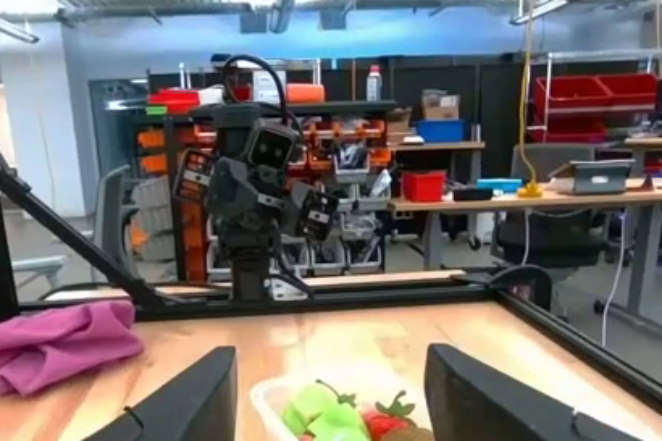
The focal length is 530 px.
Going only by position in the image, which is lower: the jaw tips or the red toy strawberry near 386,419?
The red toy strawberry near 386,419
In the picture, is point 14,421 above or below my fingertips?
Below
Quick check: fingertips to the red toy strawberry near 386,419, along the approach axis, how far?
Approximately 24.8cm
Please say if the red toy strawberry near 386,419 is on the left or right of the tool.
Right
